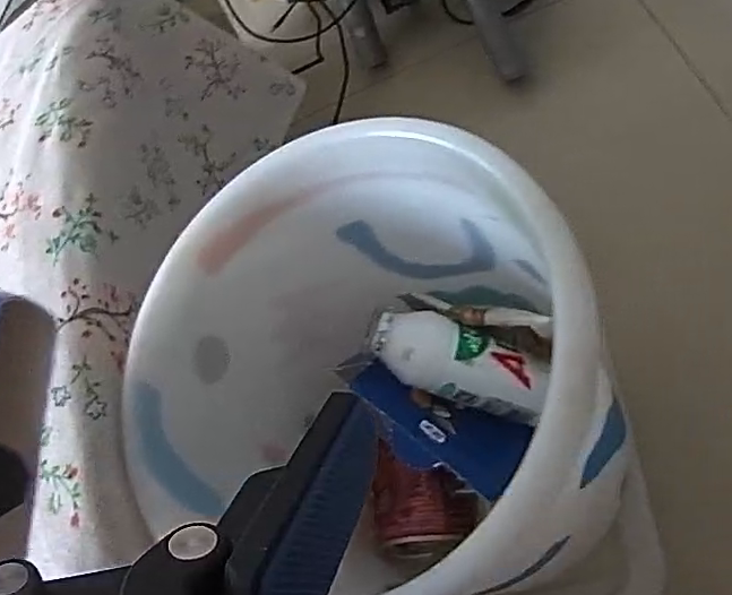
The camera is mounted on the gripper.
How far does the camera sit from the spot at pixel 484,403? Use millimeters. roughly 328 millimeters
Camera distance of the spot at pixel 98,345? Use millimeters. roughly 282 millimeters
How much further from the lens than the spot at pixel 497,565 is the spot at pixel 377,264? Use millimeters. roughly 163 millimeters
From the camera's point of view, which is nearer: the spot at pixel 448,499 or the spot at pixel 272,52? the spot at pixel 448,499
What's the range from the camera to the spot at pixel 631,516? Use millimeters. roughly 331 millimeters
